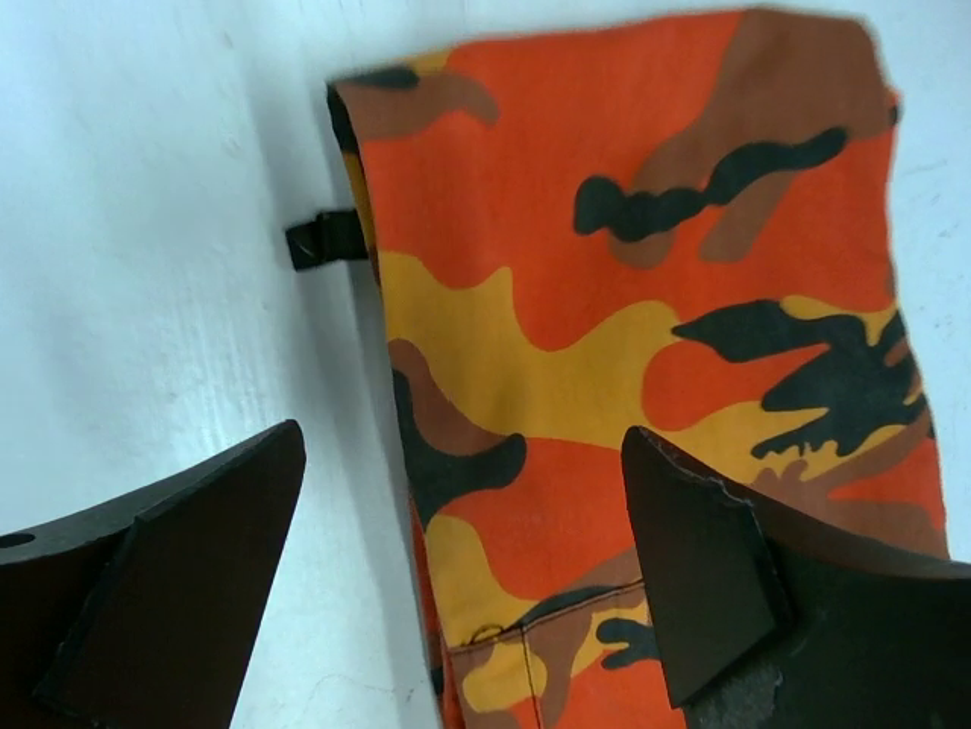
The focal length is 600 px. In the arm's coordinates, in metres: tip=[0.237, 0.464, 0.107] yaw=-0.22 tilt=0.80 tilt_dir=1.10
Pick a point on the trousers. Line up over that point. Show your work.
Trousers: pixel (653, 304)
Where the gripper would land: (433, 403)
Gap right in the picture ~ 0.078 m
Gap up in the picture ~ 0.032 m
Picture right, in the arm's axes = (cos(yaw), sin(yaw)) = (cos(-0.22), sin(-0.22)) = (0.976, -0.218)
Picture up, in the arm's axes = (-sin(yaw), cos(yaw)) = (0.218, 0.976)
Move = gap right * picture right + gap up * picture up = 0.078 * (0.976, -0.218) + 0.032 * (0.218, 0.976) = (0.083, 0.014) m
Goal = tip + move = (0.237, 0.464) + (0.083, 0.014) = (0.320, 0.478) m
Length of the move = sqrt(0.083**2 + 0.014**2) = 0.084 m
Lined up before moving (within 0.02 m)? 0.084 >= 0.02, so no
